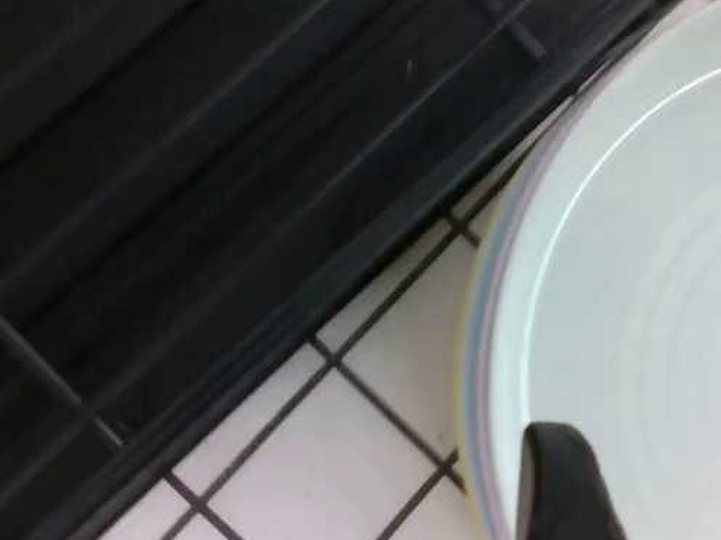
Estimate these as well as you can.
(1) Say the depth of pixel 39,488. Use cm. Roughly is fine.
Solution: That's 26 centimetres.
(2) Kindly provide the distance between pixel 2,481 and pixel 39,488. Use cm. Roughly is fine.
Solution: That's roughly 1 centimetre.
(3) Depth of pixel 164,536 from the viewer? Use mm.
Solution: I'd say 263 millimetres.
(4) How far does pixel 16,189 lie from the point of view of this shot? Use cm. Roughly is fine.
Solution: The depth is 27 centimetres.
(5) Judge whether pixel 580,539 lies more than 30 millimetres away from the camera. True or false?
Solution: true
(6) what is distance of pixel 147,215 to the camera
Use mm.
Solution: Approximately 272 millimetres.
